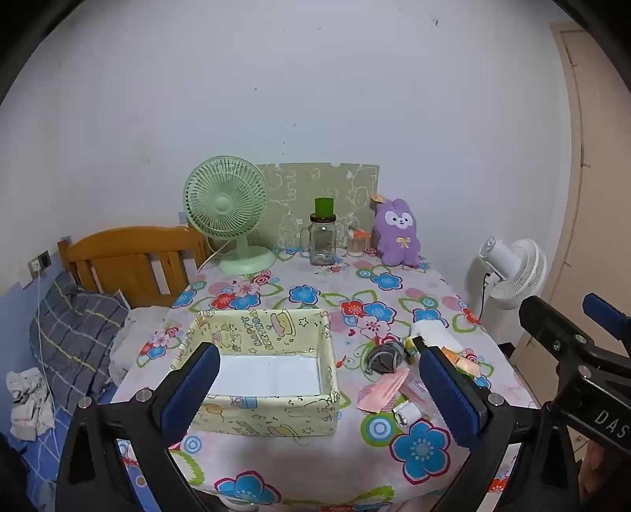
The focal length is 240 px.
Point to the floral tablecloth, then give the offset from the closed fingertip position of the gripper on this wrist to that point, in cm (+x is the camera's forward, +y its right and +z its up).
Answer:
[323, 300], offset (40.2, 1.1, -2.0)

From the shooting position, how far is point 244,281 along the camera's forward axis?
61.3 cm

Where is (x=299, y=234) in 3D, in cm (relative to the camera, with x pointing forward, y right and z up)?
(79.1, -6.3, 13.3)

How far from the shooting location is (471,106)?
0.570 meters

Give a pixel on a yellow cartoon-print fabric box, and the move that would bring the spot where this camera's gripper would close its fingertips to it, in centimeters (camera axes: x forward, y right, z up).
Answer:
[260,418], offset (9.2, -6.2, -11.8)

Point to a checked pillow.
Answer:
(75, 334)

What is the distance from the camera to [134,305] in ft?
2.774

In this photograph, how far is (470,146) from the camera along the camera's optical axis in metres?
0.645

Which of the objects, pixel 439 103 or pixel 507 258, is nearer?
pixel 439 103

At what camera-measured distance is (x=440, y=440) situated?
0.233 metres

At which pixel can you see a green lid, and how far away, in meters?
(324, 207), 0.626 meters

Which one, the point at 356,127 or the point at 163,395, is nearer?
the point at 163,395

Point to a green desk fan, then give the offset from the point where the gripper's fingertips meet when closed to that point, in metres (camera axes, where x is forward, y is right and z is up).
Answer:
(228, 212), offset (0.389, -0.207, 0.179)

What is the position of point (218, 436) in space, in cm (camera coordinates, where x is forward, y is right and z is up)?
(24.4, -13.0, -20.9)

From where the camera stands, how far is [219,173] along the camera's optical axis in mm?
478

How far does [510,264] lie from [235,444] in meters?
0.916

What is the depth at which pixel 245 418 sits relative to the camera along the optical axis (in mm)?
224

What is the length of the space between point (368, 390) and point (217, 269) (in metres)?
0.536

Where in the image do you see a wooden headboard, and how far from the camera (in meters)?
(131, 264), 0.764 meters

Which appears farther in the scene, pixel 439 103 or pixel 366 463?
pixel 439 103

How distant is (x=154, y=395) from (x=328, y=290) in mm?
512

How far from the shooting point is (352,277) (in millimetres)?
624

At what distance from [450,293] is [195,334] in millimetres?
567
